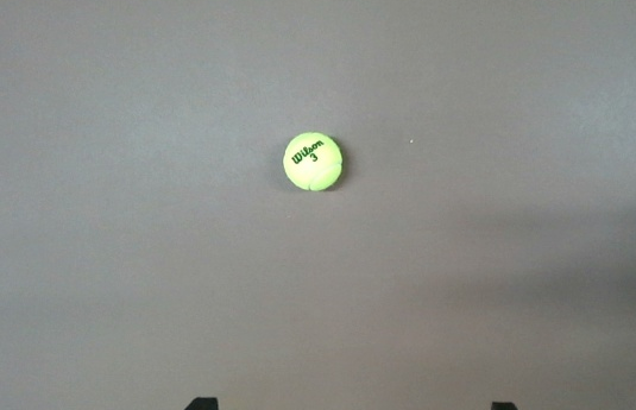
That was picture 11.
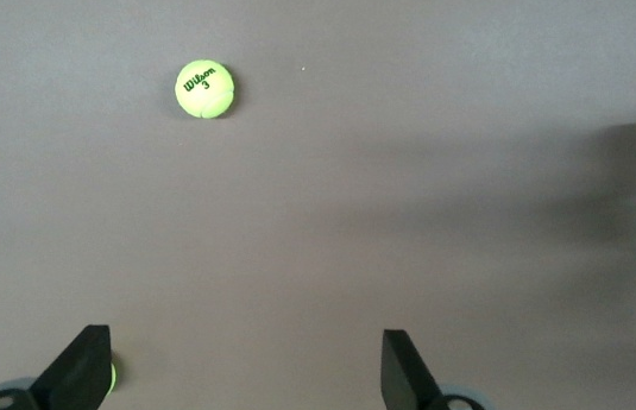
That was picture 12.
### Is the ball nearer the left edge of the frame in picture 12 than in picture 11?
yes

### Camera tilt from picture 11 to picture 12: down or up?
down

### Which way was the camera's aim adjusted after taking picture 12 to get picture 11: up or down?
up

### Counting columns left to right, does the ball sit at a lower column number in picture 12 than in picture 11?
yes

